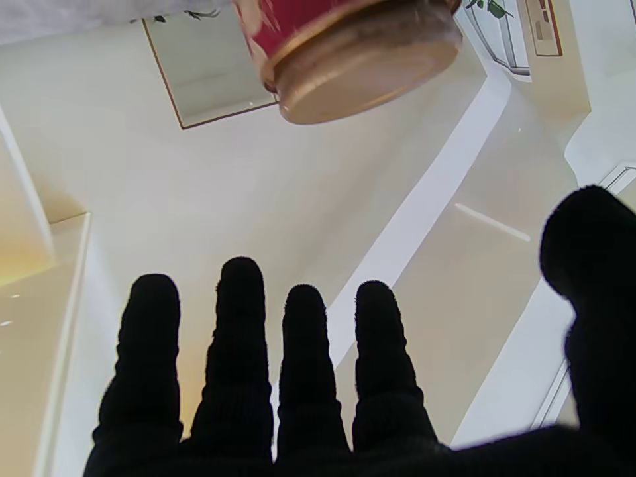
[request] Give the depth of the surface at column 620, row 165 relative to the camera.
[reply] 69.0 centimeters
[request] Has the surface at column 156, row 72 got more than 80 centimeters of space between it and the camera? Write 1 for yes and 0 for no.
[reply] 0
[request] Could you estimate how far the surface at column 345, row 33 is from the camera?
[reply] 14.4 centimeters
[request] Am I right that the surface at column 450, row 196 is closer to the camera than the surface at column 439, row 50, or not? Write 1 for yes and 0 for no.
[reply] 0
[request] how far away is the surface at column 290, row 213 from the camera in this shot
[reply] 45.0 centimeters
[request] Depth of the surface at column 62, row 201 from the viewer?
[reply] 38.8 centimeters
